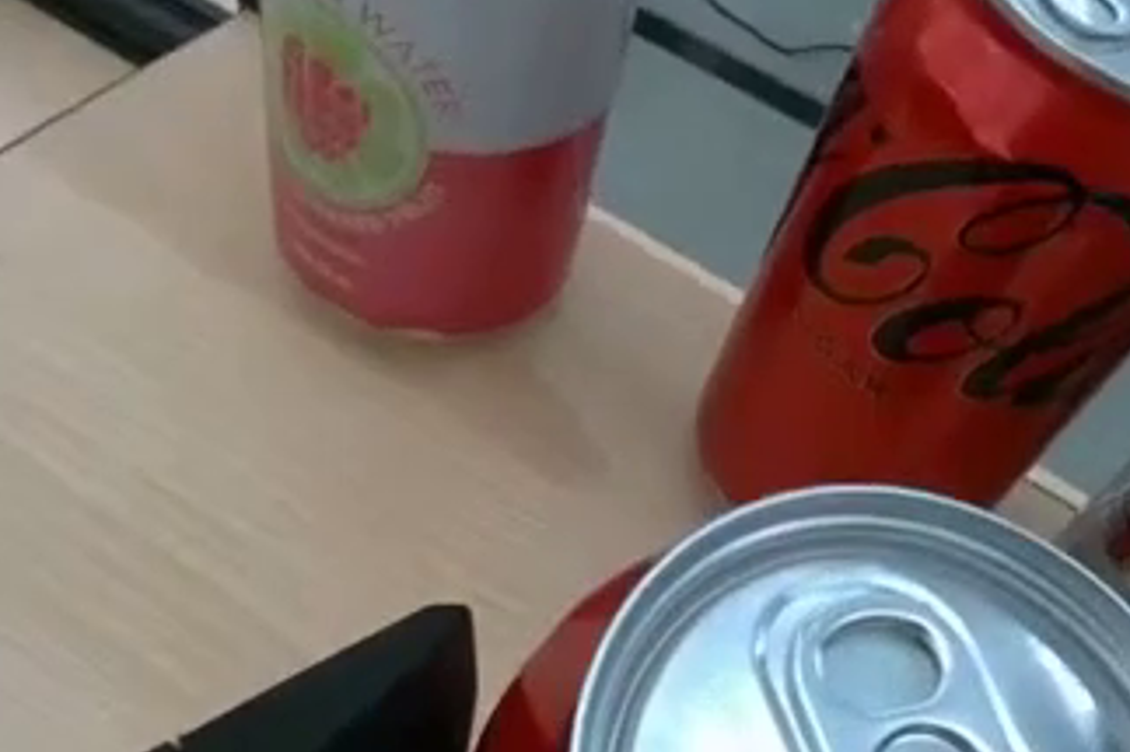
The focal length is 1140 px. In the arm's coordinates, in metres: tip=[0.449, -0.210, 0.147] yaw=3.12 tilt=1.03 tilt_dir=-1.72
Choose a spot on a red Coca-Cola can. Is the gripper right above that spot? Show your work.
Red Coca-Cola can: at (1016, 208)
Where the gripper would land: (825, 657)
Error right in the image ≈ 0.030 m
Error up in the image ≈ 0.069 m
Image right, in the arm's axes = (cos(yaw), sin(yaw)) = (cos(3.12), sin(3.12)) = (-1.000, 0.022)
Image up, in the arm's axes = (-sin(yaw), cos(yaw)) = (-0.022, -1.000)
Move = error right × image right + error up × image up = 0.030 × (-1.000, 0.022) + 0.069 × (-0.022, -1.000) = (-0.032, -0.068) m
Goal = tip + move = (0.449, -0.210) + (-0.032, -0.068) = (0.417, -0.278) m
Distance to move = √((-0.032)² + (-0.068)²) = 0.075 m
Lined up (within 0.02 m)? 0.075 ≥ 0.02, so no
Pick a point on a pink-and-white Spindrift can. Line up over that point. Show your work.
Pink-and-white Spindrift can: at (435, 43)
Where the gripper would land: (825, 657)
Error right in the image ≈ -0.053 m
Error up in the image ≈ 0.107 m
Image right, in the arm's axes = (cos(yaw), sin(yaw)) = (cos(3.12), sin(3.12)) = (-1.000, 0.022)
Image up, in the arm's axes = (-sin(yaw), cos(yaw)) = (-0.022, -1.000)
Move = error right × image right + error up × image up = -0.053 × (-1.000, 0.022) + 0.107 × (-0.022, -1.000) = (0.051, -0.108) m
Goal = tip + move = (0.449, -0.210) + (0.051, -0.108) = (0.500, -0.318) m
Distance to move = √(0.051² + (-0.108)²) = 0.119 m
Lined up before the move (within 0.02 m)? 0.119 ≥ 0.02, so no
